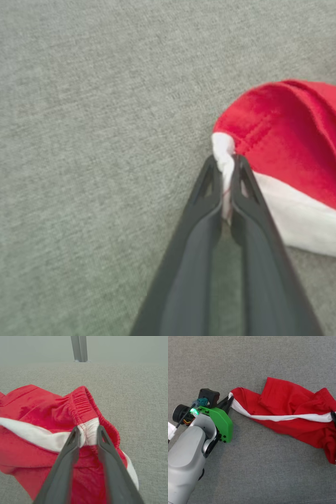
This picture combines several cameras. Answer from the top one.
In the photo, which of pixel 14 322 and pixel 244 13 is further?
pixel 244 13

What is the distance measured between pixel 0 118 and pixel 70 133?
0.091ft

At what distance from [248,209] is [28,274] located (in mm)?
68

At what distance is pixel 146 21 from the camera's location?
13.4 centimetres

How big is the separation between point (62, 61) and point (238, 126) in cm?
8.2

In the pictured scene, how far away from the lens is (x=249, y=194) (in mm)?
84

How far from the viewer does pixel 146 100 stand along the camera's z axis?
114 mm

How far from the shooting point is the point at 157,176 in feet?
0.33

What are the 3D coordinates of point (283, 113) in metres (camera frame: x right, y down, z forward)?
(0.043, -0.021, 0.097)

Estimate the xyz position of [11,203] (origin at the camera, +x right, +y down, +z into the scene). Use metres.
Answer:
(-0.051, 0.011, 0.100)

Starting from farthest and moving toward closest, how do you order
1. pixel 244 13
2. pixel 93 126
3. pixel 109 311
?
pixel 244 13
pixel 93 126
pixel 109 311

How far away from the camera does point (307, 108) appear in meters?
0.09

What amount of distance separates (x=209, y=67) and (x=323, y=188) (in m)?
0.07

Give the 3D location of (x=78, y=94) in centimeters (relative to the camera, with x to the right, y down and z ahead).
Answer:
(-3.5, -3.0, 11.7)

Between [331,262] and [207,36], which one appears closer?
[331,262]

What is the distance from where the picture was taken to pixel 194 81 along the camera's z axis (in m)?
0.12

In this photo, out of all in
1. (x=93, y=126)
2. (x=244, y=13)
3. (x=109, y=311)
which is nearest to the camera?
(x=109, y=311)

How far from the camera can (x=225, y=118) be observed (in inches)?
3.98

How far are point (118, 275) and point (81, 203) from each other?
27mm

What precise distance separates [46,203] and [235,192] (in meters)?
0.06

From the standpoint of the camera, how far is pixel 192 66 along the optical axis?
0.12m

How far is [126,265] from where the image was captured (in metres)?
0.09
